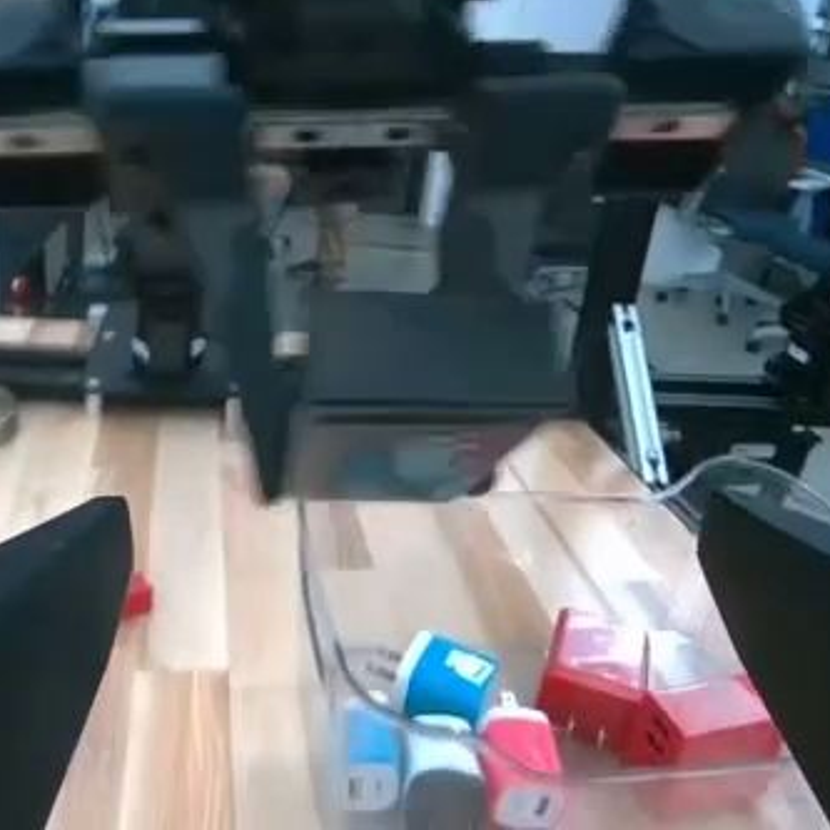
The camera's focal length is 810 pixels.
wrist-cam TCP alignment to the red block at (594, 671) - right 99 mm, then down 192 mm
the red block at (594, 671) depth (from camera) - 368 mm
